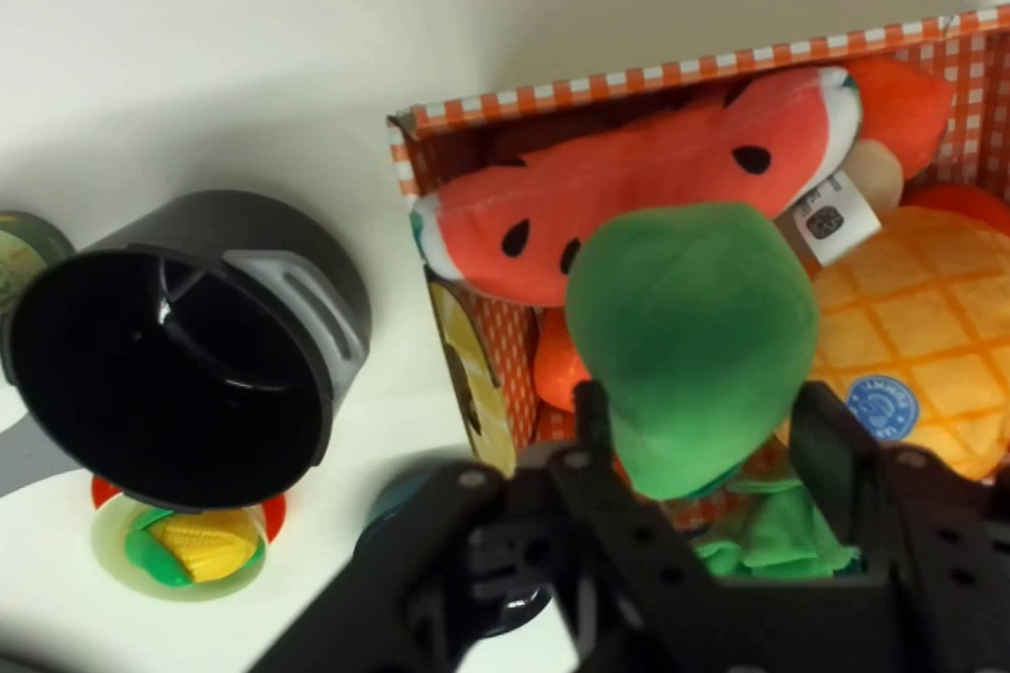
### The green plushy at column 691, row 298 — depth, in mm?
Maybe 153 millimetres.

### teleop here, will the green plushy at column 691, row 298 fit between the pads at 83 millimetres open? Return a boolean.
true

